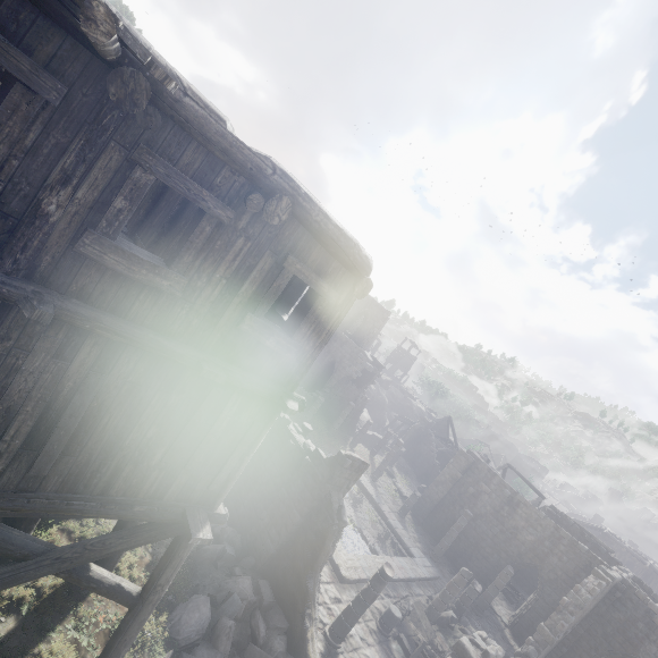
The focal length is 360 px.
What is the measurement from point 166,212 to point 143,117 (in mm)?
5915

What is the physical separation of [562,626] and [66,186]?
2526 centimetres

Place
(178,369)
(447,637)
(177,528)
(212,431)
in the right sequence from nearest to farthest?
(178,369)
(212,431)
(177,528)
(447,637)

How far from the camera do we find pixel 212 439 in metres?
6.31

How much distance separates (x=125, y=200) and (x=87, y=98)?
103cm

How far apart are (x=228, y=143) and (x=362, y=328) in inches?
1295

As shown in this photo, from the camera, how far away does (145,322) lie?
489 cm

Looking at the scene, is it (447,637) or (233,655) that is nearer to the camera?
(233,655)

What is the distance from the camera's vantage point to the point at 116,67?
144 inches

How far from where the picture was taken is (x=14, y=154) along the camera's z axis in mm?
3501

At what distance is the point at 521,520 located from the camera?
25132 mm

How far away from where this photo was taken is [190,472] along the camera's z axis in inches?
254

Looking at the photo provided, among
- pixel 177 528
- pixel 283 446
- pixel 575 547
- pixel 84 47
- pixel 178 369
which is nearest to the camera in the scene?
pixel 84 47

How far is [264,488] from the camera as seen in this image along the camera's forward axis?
550 inches

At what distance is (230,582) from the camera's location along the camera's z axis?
10987mm

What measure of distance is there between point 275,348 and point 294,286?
2.14m

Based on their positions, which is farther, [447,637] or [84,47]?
[447,637]

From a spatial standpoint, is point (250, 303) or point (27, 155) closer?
point (27, 155)

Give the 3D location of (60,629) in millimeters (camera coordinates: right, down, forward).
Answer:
(-5595, 6230, 7450)

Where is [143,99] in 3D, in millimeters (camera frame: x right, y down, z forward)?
(-2021, -2496, 3826)

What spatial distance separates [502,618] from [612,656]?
17.8 ft

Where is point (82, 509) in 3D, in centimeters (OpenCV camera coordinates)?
(-377, 275, 544)

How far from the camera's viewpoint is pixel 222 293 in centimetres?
532
